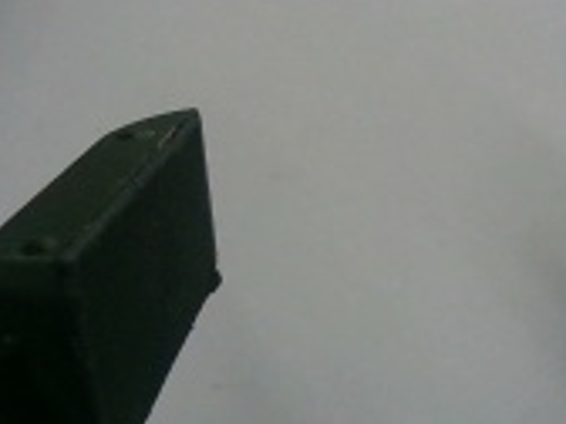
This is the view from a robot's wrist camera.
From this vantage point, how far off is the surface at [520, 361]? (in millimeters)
Roughly 155 mm from the viewpoint.
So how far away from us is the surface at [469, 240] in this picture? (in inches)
Somewhere near 6.9 in.
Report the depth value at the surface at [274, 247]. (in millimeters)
Estimated at 203 mm.
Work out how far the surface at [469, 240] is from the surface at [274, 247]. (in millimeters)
About 55 mm apart.
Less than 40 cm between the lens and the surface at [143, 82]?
yes
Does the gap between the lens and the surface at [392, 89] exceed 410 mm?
no
